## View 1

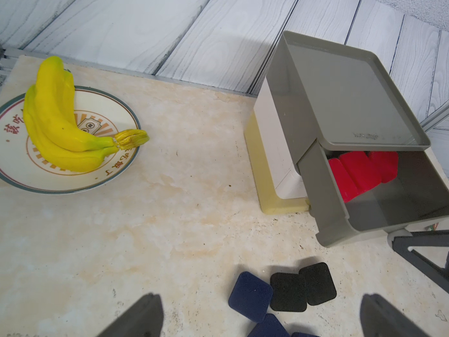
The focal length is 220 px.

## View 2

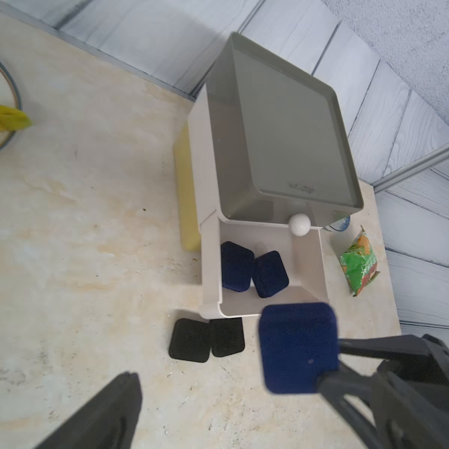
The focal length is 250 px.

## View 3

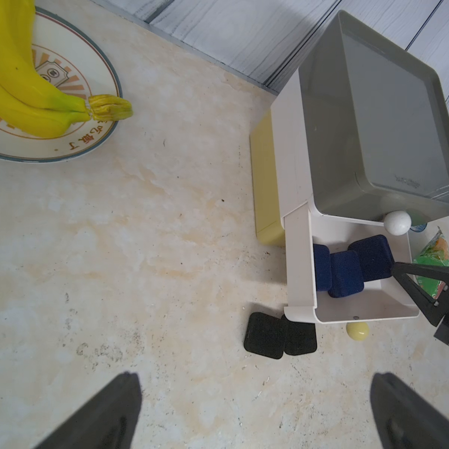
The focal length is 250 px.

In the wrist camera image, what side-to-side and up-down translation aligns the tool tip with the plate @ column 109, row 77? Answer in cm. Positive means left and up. 18.6, 11.4
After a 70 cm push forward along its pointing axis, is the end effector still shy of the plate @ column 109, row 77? Nope
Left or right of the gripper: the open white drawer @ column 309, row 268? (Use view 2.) right
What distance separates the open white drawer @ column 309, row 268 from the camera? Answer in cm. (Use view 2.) 41.7
